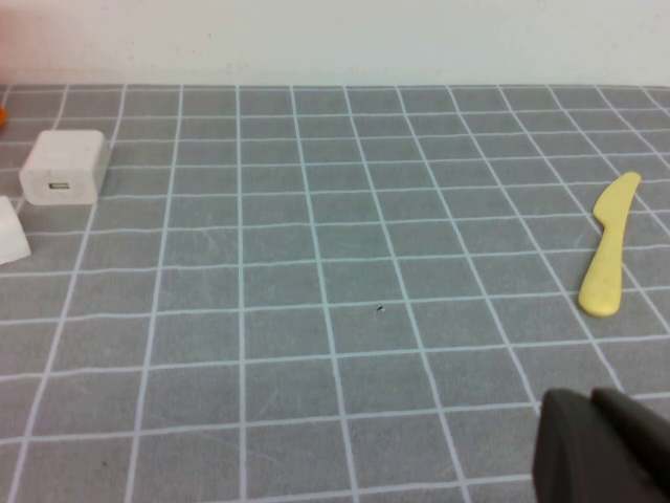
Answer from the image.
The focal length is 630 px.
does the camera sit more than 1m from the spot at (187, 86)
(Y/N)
N.
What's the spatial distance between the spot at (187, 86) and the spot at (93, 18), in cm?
~9.4cm.
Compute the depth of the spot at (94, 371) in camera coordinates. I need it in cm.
~33.1cm.
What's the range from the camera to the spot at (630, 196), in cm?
~49.7cm.
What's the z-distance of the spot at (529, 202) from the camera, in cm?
~48.0cm.
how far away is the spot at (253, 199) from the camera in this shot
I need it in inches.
~18.1in.
